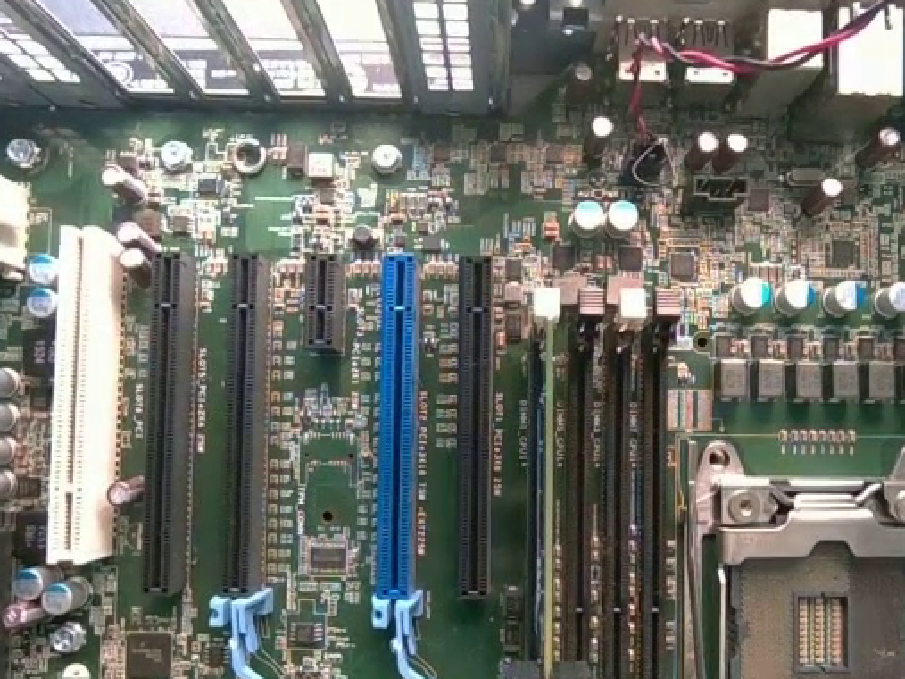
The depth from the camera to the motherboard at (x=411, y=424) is 19 centimeters.
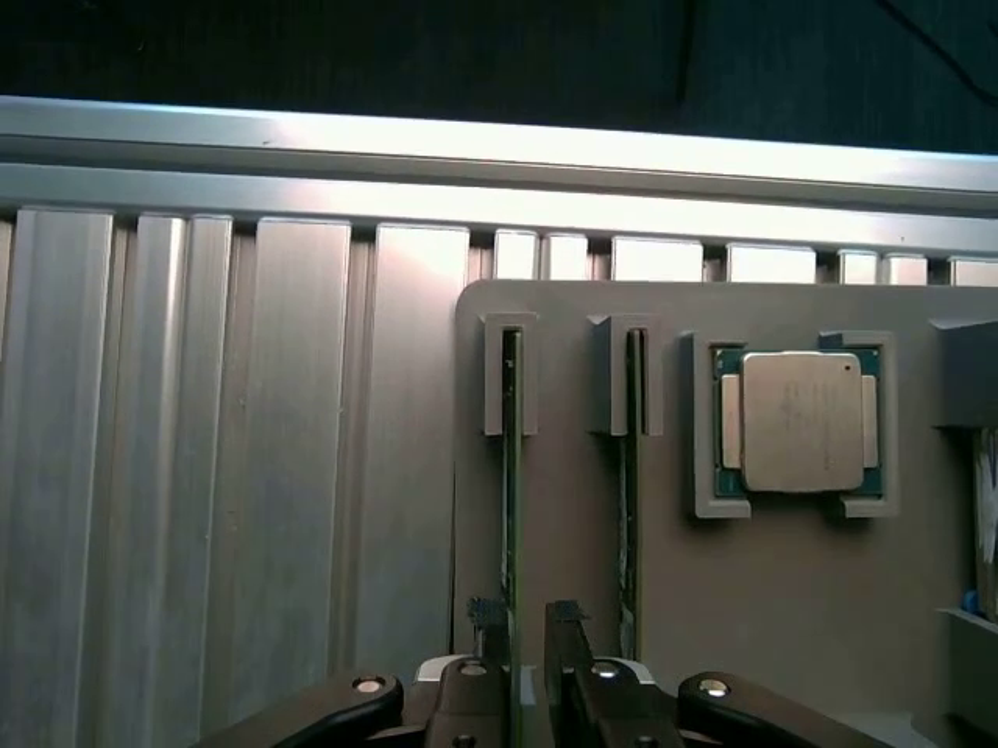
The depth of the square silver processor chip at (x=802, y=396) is 19 centimeters.
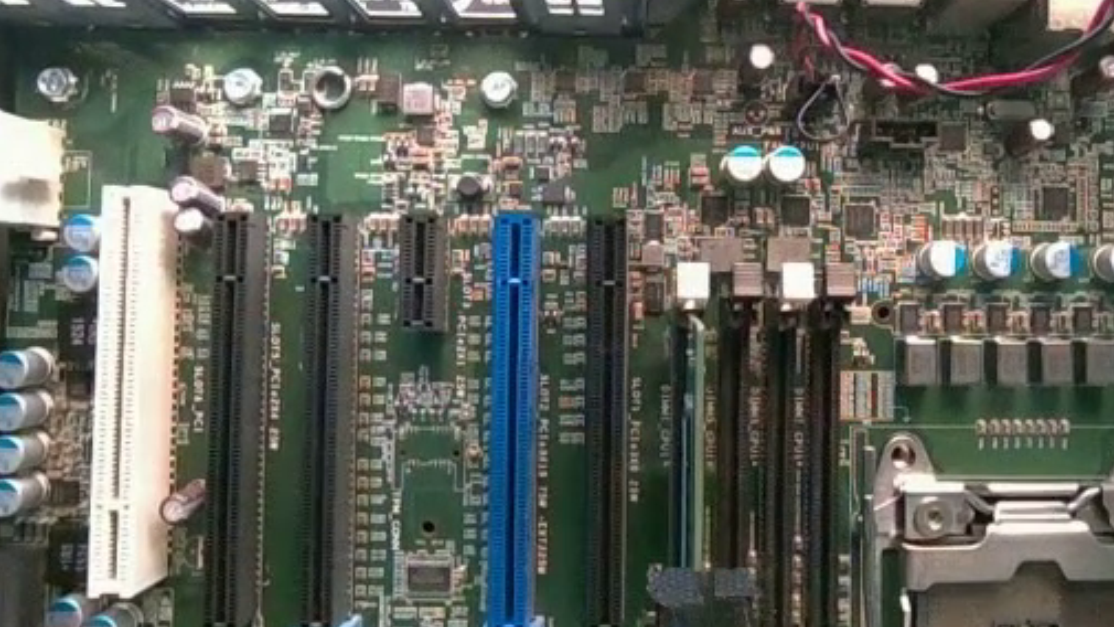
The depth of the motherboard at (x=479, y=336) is 20 centimeters.
